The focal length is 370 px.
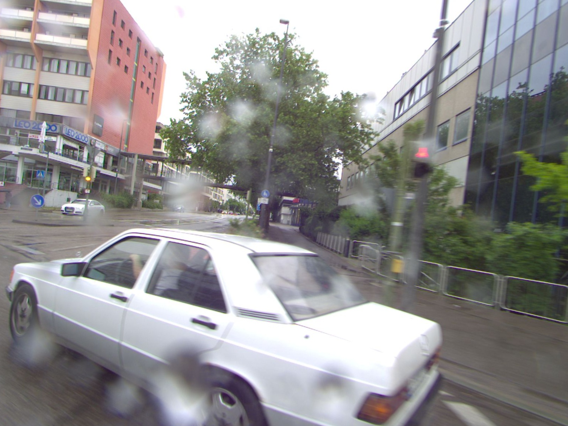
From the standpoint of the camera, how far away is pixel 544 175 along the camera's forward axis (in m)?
8.42

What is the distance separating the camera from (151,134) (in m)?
73.6

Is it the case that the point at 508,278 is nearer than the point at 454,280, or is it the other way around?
the point at 508,278

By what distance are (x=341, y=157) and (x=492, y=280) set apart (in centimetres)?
1728

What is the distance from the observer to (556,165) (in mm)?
8261

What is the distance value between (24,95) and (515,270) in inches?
2629

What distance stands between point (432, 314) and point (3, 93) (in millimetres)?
62995

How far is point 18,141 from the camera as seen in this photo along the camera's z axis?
38.3 metres

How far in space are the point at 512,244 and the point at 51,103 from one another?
191ft

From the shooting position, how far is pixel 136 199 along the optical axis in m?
57.4

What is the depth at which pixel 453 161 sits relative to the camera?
22.3 metres

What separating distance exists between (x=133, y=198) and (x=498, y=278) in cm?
5672

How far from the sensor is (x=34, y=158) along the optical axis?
4052 cm

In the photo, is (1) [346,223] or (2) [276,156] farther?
(2) [276,156]

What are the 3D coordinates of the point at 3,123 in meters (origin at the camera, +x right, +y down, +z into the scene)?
(-33.94, -10.41, 44.82)

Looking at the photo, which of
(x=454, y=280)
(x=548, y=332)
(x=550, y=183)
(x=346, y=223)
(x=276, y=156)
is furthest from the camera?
(x=276, y=156)

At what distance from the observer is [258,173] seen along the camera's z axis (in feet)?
89.8

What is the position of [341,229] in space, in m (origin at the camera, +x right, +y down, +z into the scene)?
(3.43, 0.94, 22.20)

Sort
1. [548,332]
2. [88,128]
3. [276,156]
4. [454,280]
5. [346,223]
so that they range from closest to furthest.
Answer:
[548,332] → [454,280] → [346,223] → [276,156] → [88,128]

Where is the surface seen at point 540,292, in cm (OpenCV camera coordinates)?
(627, 187, 910)

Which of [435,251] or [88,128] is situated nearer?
[435,251]

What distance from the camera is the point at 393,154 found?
41.7 feet

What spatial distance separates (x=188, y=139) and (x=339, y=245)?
13.2m
